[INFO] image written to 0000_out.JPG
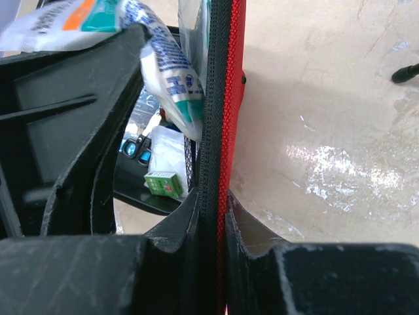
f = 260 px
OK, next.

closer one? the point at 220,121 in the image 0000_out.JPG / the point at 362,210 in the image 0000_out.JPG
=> The point at 220,121 in the image 0000_out.JPG.
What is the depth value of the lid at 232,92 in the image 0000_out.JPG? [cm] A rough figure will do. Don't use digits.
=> Ten centimetres.
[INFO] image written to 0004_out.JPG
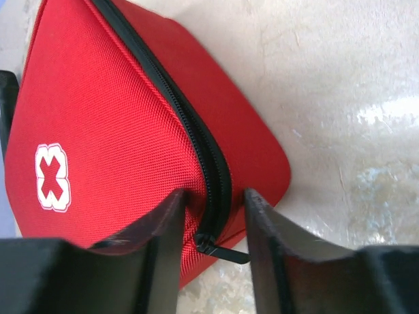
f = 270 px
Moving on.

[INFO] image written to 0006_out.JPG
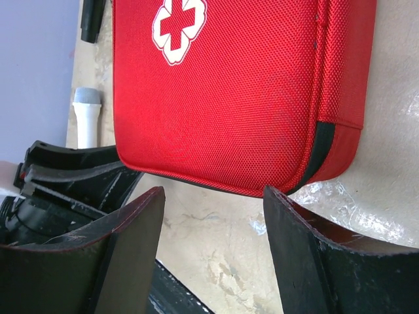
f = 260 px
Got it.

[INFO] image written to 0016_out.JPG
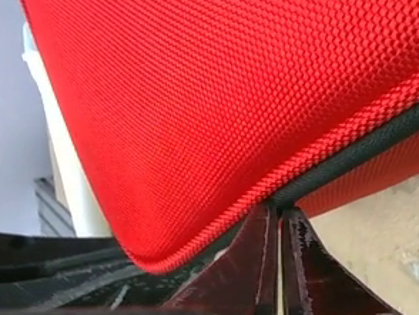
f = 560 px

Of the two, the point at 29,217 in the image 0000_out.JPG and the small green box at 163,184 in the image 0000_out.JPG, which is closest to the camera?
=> The point at 29,217 in the image 0000_out.JPG.
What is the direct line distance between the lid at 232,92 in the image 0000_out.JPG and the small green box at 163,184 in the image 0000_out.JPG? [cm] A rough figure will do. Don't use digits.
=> Thirty centimetres.
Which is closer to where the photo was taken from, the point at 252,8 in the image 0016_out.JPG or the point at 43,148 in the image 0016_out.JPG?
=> The point at 252,8 in the image 0016_out.JPG.
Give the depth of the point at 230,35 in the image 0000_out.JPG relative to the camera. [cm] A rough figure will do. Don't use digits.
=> Ten centimetres.
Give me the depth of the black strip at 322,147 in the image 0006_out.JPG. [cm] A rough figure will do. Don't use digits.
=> Fifteen centimetres.
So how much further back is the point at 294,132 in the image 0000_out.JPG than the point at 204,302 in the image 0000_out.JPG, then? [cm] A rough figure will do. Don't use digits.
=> Twenty-eight centimetres.
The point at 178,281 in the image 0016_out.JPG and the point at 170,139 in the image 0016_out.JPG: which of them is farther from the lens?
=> The point at 178,281 in the image 0016_out.JPG.
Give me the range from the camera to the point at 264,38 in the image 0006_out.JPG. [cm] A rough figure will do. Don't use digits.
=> Sixteen centimetres.
